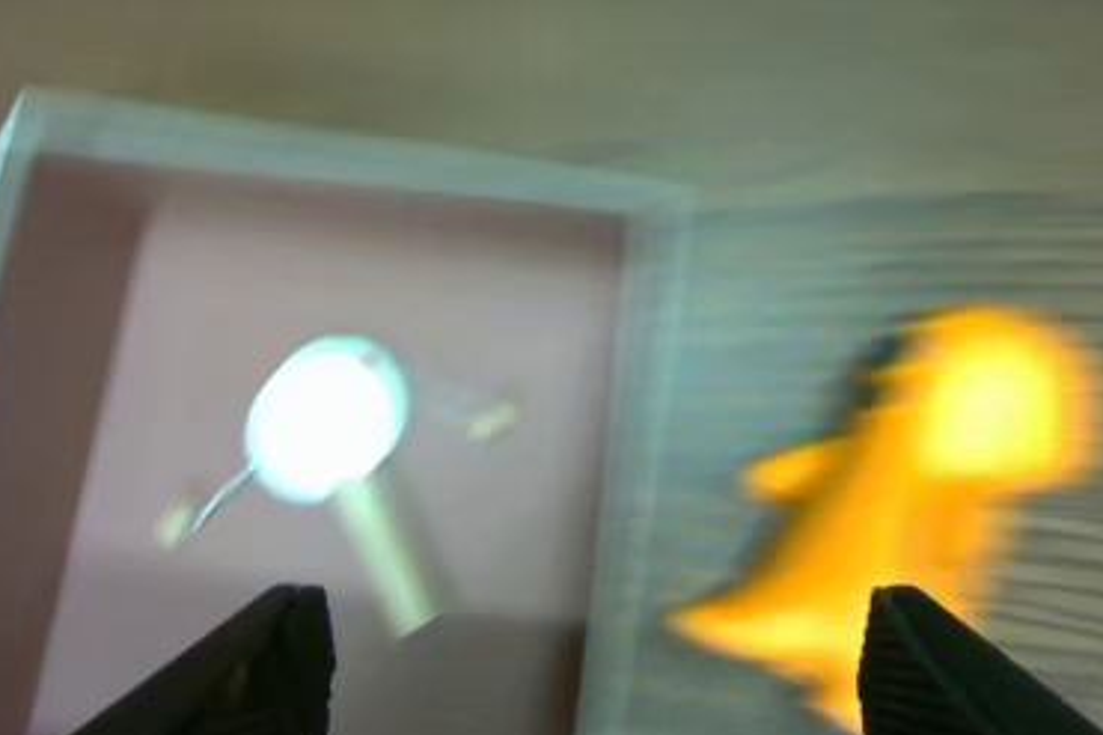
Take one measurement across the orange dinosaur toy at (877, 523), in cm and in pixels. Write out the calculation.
Real size ≈ 13.3 cm
Edge pixels: (768, 667), (1033, 319)
Size in the image = √((1033 − 768)² + (667 − 319)²) = 437 px
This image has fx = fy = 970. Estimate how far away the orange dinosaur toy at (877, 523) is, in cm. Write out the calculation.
Depth = focal length × real size / size in the image = 970 × 13.3 / 437 = 29.5 cm
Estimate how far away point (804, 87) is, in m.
0.370
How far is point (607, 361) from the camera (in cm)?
34.8
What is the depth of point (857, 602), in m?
0.275
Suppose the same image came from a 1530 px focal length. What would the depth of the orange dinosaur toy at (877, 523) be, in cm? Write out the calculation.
Depth = focal length × real size / size in the image = 1530 × 13.3 / 437 = 46.6 cm
